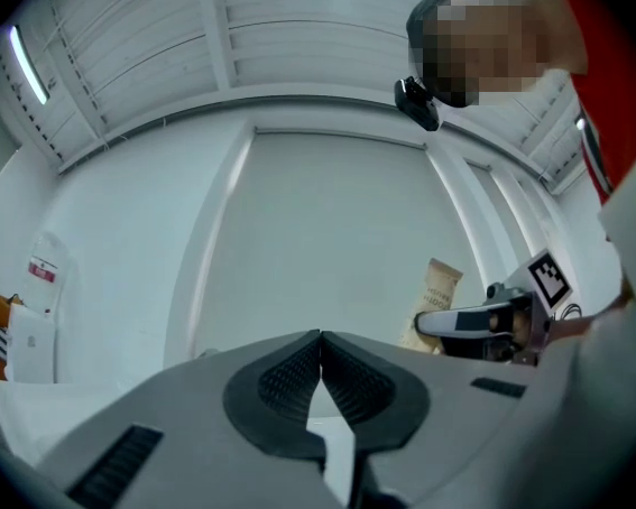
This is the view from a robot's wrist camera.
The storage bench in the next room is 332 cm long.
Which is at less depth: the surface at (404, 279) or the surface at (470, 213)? the surface at (404, 279)
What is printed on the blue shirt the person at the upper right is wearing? The person's shirt is red, not blue.
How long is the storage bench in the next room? The storage bench in the next room is 332 cm long.
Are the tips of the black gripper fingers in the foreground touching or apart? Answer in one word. Touching
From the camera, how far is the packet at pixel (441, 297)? 17.4 centimetres
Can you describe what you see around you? I see a bright room with white walls, a white beamed ceiling and a large pale panel ahead. My black gripper fingers are in the foreground, and a person leans in from the upper right. Near the right side, another gripper-like device with a black-and-white square marker is by a tan packet.
